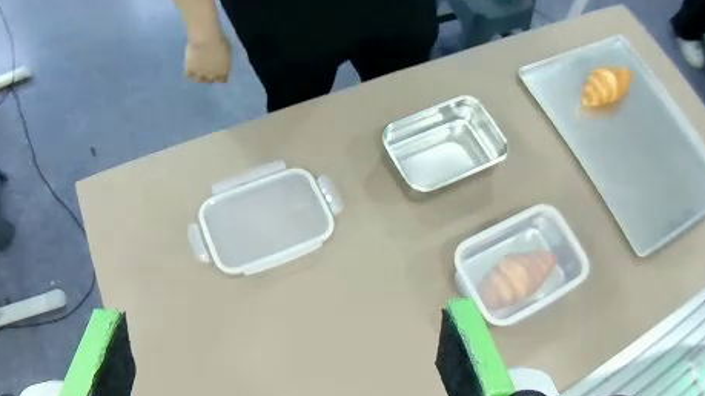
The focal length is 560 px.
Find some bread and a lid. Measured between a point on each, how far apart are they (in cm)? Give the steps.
Bread: at (609, 83), depth ≈ 89.9 cm
Lid: at (263, 218), depth ≈ 83.4 cm
Offset in the image plane ≈ 66.9 cm
Depth offset = 89.9 - 83.4 = 6.5 cm
Straight-line distance = sqrt(offset in the image plane^2 + depth offset^2) = sqrt(66.9^2 + 6.5^2) = 67.2 cm
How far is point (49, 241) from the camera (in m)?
1.782
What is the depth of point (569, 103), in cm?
93.3
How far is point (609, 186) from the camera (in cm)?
84.7
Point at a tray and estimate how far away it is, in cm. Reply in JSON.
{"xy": [652, 171], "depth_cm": 85.8}
